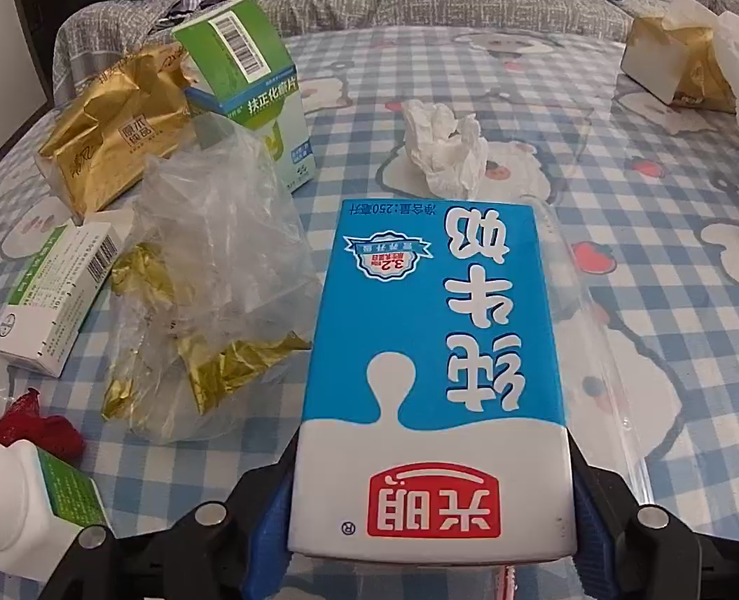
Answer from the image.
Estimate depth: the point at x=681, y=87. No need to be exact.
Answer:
About 285 millimetres.
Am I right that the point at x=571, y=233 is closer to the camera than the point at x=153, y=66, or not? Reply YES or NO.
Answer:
YES.
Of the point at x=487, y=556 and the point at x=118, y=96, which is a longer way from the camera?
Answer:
The point at x=118, y=96.
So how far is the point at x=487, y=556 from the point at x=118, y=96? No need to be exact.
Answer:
About 351 millimetres.
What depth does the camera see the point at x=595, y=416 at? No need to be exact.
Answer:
About 143 millimetres.
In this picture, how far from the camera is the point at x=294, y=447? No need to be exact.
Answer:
About 100 millimetres.
